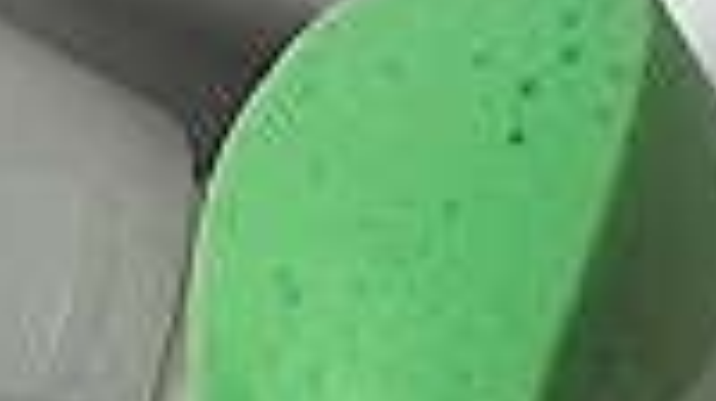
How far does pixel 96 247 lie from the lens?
0.41 meters

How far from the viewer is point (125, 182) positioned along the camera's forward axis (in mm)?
430

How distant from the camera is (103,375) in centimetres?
41.5

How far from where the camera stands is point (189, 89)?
0.66m

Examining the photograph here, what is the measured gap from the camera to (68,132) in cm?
40.9

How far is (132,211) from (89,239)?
0.119 feet

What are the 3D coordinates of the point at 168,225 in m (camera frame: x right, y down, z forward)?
(-0.138, 0.018, 0.445)

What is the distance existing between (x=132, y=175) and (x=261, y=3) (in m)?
0.17

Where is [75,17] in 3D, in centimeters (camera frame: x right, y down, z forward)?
(-26.4, -17.0, 58.1)

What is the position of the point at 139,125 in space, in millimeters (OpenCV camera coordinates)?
(-163, -56, 463)

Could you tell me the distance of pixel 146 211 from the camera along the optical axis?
17.12 inches

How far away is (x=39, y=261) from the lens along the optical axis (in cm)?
38.2

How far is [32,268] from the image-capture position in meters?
0.38

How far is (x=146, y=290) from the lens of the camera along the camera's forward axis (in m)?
0.43
